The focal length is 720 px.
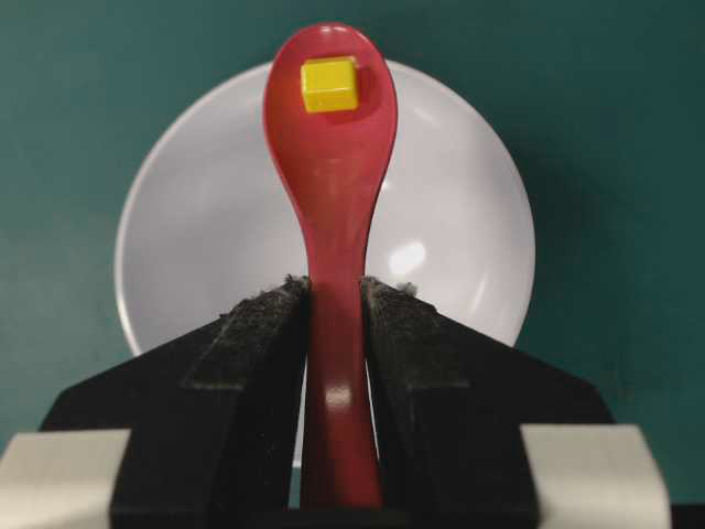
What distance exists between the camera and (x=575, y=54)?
1.095 ft

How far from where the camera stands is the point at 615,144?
0.323 m

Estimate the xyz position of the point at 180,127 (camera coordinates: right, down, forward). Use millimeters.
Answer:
(-65, -58, 279)

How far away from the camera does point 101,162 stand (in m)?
0.351

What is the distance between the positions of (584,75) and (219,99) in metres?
0.169

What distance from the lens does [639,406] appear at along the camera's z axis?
0.982ft

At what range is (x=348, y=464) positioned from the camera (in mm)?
145

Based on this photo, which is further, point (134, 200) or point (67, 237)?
point (67, 237)

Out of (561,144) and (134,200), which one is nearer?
(134,200)

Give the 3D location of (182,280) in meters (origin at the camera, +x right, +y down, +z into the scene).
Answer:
(-0.068, 0.002, 0.293)

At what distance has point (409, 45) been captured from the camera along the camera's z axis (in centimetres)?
34.4

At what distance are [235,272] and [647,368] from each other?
0.181 m

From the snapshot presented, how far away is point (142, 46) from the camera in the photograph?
361mm

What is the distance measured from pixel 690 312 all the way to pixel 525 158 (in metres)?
0.097

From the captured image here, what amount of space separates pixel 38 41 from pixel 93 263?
0.125 meters

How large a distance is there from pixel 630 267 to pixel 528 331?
0.053 meters

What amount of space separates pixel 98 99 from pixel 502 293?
0.226m

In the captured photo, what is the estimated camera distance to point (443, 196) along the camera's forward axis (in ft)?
0.975

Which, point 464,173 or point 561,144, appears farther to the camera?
point 561,144

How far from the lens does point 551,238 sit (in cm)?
31.8

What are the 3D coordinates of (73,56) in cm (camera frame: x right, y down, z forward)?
(-14.0, -11.2, 36.5)
